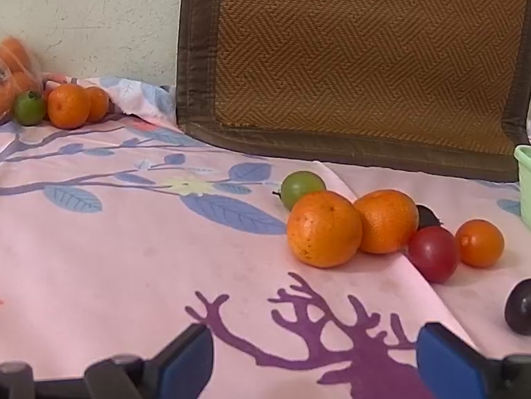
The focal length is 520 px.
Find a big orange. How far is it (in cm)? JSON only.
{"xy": [323, 223], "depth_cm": 25.1}
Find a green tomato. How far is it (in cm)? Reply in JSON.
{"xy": [28, 108], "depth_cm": 35.3}
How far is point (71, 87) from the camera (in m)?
0.37
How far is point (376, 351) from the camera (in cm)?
21.1
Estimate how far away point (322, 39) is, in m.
0.46
